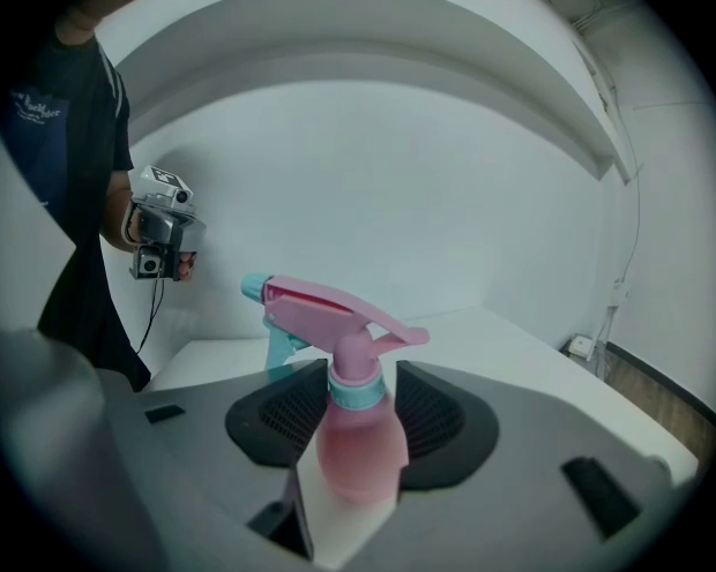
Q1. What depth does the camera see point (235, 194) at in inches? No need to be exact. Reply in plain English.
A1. Approximately 11 in.

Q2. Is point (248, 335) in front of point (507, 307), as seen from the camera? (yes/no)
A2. Yes.

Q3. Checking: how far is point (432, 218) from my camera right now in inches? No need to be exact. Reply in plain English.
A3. Depth: 14 in.

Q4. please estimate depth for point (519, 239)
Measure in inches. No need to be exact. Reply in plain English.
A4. About 16 in.

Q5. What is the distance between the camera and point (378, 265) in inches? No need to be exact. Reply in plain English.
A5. Point (378, 265) sits about 14 in away.

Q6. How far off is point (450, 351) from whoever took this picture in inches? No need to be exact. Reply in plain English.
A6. Roughly 13 in.

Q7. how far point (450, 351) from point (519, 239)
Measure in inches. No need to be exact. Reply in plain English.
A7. approx 16 in

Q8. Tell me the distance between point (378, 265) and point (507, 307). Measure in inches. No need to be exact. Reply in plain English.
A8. About 18 in apart.

